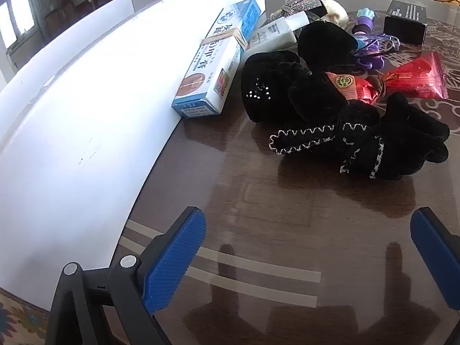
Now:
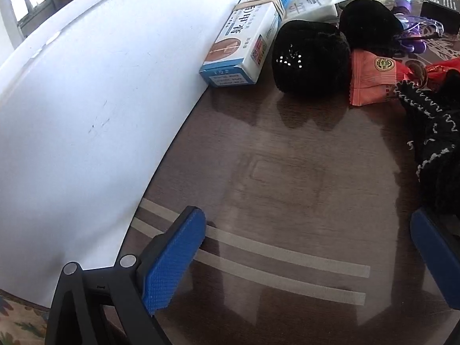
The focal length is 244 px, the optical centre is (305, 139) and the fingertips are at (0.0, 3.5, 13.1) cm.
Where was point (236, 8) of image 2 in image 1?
[203, 42]
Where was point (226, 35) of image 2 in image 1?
[194, 70]
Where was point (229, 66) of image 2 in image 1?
[196, 100]
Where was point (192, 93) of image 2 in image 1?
[167, 125]
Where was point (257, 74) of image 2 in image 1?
[221, 105]
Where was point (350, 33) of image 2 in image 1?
[309, 57]
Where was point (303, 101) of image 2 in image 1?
[272, 126]
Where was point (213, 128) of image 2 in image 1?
[187, 155]
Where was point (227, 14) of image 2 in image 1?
[196, 49]
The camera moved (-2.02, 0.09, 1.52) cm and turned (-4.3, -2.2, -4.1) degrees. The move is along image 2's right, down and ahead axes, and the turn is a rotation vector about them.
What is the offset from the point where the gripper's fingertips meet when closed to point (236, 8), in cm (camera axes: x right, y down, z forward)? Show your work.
In image 1: (203, 42)
Lens distortion: too large to triangulate
Depth by eye ≈ 17.1 cm
Right of the camera ≈ -5.6 cm
Down from the camera ≈ -10.6 cm
Offset = (right, down, depth) - fingertips = (-5.6, -10.6, 17.1) - (0.0, 3.5, 13.1) = (-5.6, -14.1, 4.0) cm
Would closing now pinch that exact spot? no
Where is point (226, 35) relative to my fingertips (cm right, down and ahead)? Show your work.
In image 1: (194, 70)
Lens distortion: too large to triangulate
Depth by eye ≈ 15.7 cm
Right of the camera ≈ -5.7 cm
Down from the camera ≈ -7.5 cm
Offset = (right, down, depth) - fingertips = (-5.7, -7.5, 15.7) - (0.0, 3.5, 13.1) = (-5.7, -11.0, 2.6) cm
Would closing now pinch that exact spot? no
